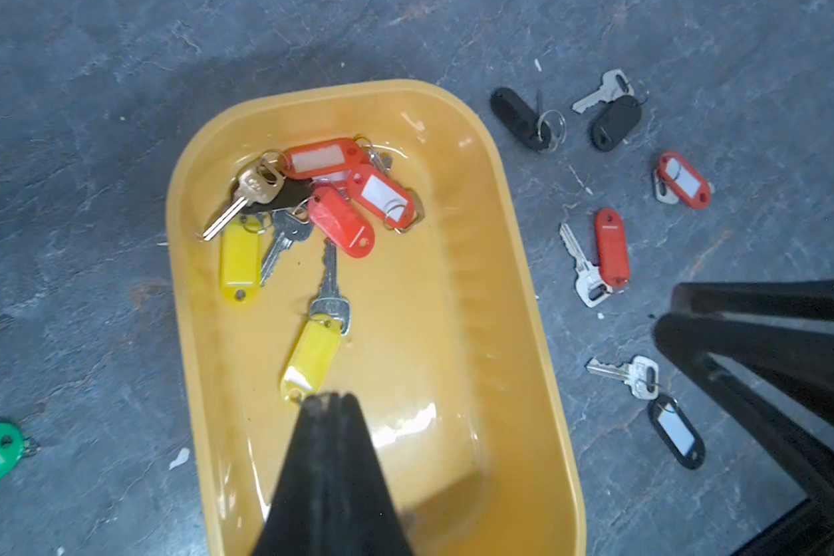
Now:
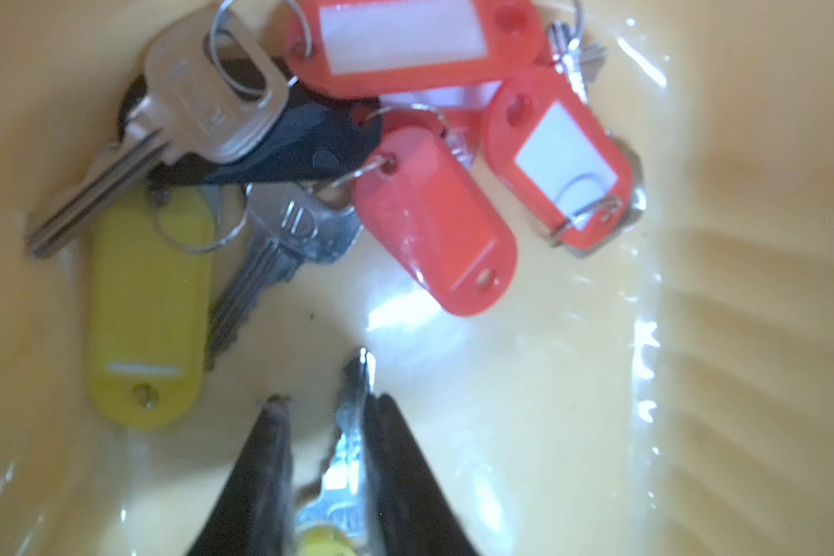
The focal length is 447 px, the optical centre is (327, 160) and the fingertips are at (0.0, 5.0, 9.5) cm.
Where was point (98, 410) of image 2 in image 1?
[224, 303]
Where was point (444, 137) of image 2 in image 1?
[336, 189]
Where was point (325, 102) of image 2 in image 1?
[295, 181]
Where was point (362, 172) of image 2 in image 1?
[307, 201]
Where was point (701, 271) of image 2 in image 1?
[449, 232]
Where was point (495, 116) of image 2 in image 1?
[351, 181]
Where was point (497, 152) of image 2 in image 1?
[354, 193]
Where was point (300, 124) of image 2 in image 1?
[289, 190]
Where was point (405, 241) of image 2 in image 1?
[327, 227]
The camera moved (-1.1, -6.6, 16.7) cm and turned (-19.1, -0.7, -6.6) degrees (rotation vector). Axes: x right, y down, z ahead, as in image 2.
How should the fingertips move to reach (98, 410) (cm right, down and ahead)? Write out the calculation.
In image 1: (224, 303)
Lens distortion: small
Without the rotation = (224, 303) rotated by (19.1, 0.7, 6.6) degrees = (227, 138)
Disparity in y = 138 - 410 = -272 px
Pixels from centre = 138 - 160 = -22 px
Depth = (focal length × move down - pixels from centre × move ahead) / disparity = (447 × (-6.6) - (-22) × 16.7) / (-272) = (-2950.2 - (-367.4)) / (-272) = -2582.8 / (-272) = 9.5 cm
Right of the camera ≈ -4.9 cm
Down from the camera ≈ 5.0 cm
Offset = (right, down, depth) - fingertips = (-4.9, 5.0, 9.5) - (0.0, 5.0, 9.5) = (-4.9, 0.0, 0.0) cm
Would the fingertips close on that exact spot? maybe
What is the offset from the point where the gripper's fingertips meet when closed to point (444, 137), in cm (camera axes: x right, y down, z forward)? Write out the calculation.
In image 1: (336, 189)
Lens distortion: small, but non-square pixels can throw off triangulation
Estimated depth ≈ 9.0 cm
Right of the camera = (x - centre x) × depth / focal length = (444 - 327) × 9.0 / 447 = 2.4 cm
Down from the camera = (y - centre y) × depth / focal length = (137 - 160) × 9.0 / 447 = -0.5 cm
Offset = (right, down, depth) - fingertips = (2.4, -0.5, 9.0) - (0.0, 5.0, 9.5) = (2.4, -5.5, -0.5) cm
Would the fingertips close on that exact spot? no
